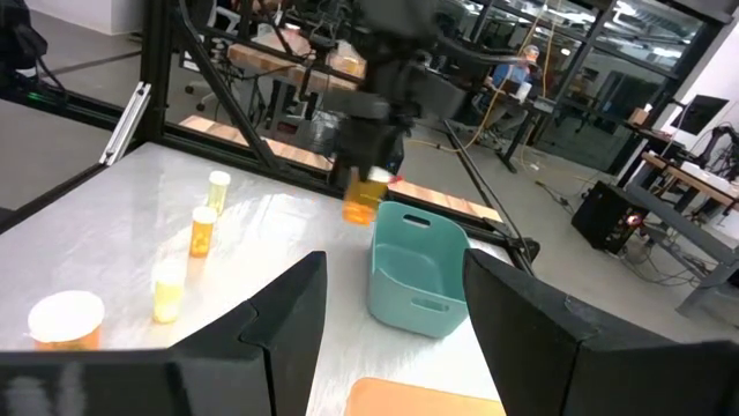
[request] Estimate depth: the surface at (565, 236). Use metres. Roughly is fine.
[reply] 3.0 m.
[request] checking depth order, the surface at (247, 150) or the surface at (559, 20) nearer the camera?
[reply] The surface at (247, 150).
[request] From the camera, how far is the surface at (193, 296) in metres? Roughly is fine.
[reply] 0.4 m.
[request] I'd like the distance from the camera to the surface at (28, 264). Use metres. Roughly is fine.
[reply] 0.4 m.
